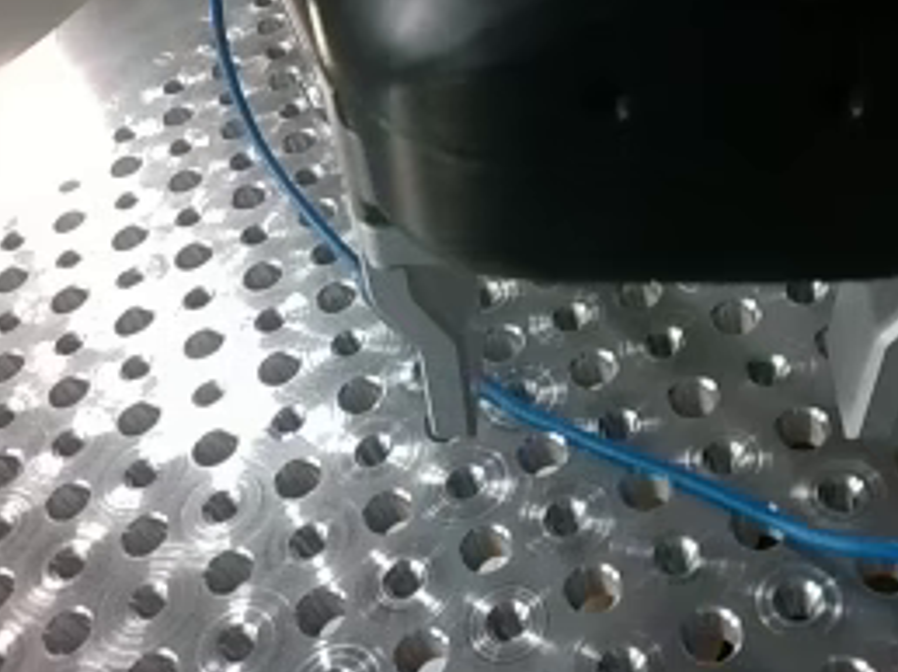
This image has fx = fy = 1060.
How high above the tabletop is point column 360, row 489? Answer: 0 millimeters
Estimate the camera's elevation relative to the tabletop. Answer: 150 millimeters
